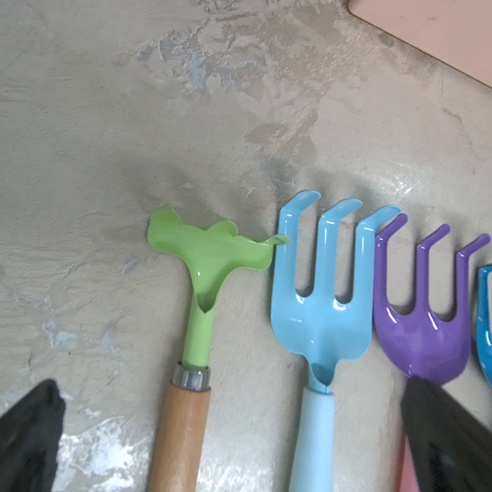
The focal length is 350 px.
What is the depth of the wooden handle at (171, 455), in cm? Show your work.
Physical span: about 2.2 cm
Edges: (153, 452), (199, 460)
Span in pixels = sqrt((199 - 153)^2 + (460 - 452)^2) = 47 px
Distance = focal length * physical span / span in pixels = 350 * 2.2 / 47 = 16.4 cm
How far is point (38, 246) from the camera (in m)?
0.18
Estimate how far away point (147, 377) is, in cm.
18.6
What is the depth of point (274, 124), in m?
0.22
